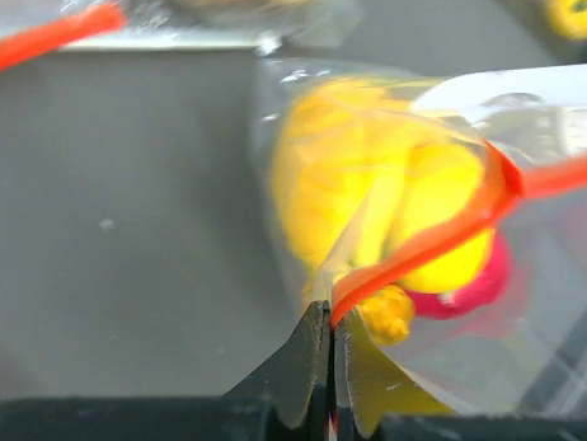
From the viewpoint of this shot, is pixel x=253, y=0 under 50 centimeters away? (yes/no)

Yes

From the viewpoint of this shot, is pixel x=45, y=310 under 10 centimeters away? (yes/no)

No

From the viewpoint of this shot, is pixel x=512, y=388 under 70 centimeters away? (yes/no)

Yes

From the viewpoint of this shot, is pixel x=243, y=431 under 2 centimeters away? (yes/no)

No

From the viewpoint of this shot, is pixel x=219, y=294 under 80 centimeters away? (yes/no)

Yes

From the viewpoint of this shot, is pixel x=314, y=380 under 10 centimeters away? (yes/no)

Yes

